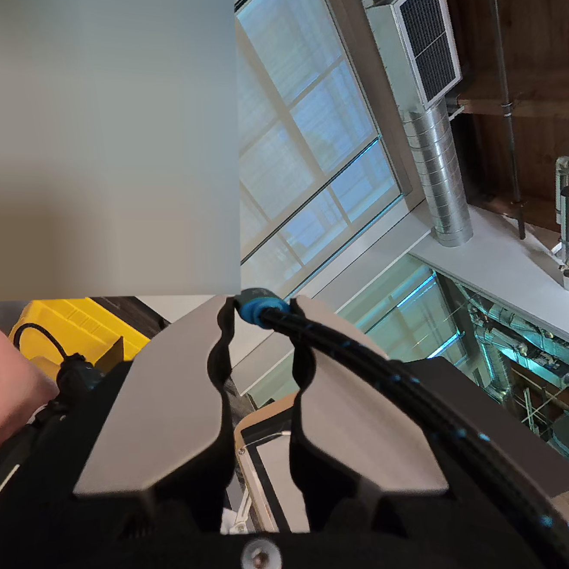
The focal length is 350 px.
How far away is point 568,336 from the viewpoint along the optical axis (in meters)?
2.591

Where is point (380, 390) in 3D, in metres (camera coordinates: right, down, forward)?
(0.022, 0.026, 0.082)

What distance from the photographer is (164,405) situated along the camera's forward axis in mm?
77

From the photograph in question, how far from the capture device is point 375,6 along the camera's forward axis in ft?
7.620

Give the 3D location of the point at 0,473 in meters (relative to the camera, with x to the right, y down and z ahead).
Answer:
(-0.238, 0.159, 0.261)

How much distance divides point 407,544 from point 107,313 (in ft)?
2.116

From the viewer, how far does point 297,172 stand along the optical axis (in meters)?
3.416

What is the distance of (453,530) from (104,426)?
7.0cm

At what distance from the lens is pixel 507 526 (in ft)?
0.184

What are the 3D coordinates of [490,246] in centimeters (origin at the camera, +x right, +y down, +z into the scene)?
(188.1, -30.1, 338.9)

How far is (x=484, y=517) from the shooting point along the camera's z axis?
5.7 centimetres

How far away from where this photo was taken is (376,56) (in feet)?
10.303

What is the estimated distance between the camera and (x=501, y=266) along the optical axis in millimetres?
3195

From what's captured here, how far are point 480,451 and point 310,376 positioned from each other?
4.0cm

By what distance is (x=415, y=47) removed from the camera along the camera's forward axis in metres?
2.350
